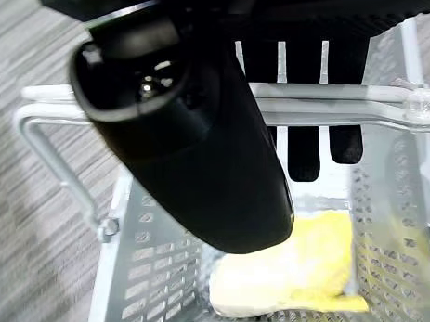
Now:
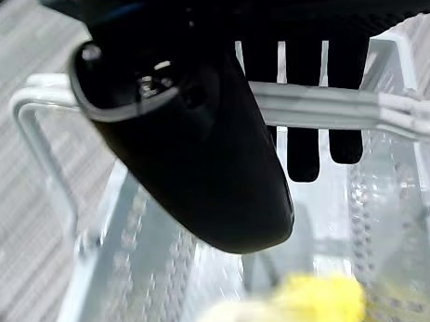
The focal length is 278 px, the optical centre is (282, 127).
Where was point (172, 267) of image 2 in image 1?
hidden
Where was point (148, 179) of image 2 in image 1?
on the gripper
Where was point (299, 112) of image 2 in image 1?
moved
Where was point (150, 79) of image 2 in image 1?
on the gripper
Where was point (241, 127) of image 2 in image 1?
on the gripper
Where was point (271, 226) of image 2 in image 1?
on the gripper
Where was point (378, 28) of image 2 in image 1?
on the gripper
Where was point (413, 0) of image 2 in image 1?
on the gripper
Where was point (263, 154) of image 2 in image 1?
on the gripper
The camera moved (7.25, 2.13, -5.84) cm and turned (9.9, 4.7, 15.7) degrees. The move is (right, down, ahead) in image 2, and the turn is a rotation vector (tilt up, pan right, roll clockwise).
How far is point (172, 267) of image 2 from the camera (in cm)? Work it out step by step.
In image 1: hidden, so can't triangulate
Depth by eye ≈ 31.1 cm
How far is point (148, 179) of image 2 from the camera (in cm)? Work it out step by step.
In image 1: it moves with the camera, so can't triangulate
Depth by eye ≈ 6.4 cm
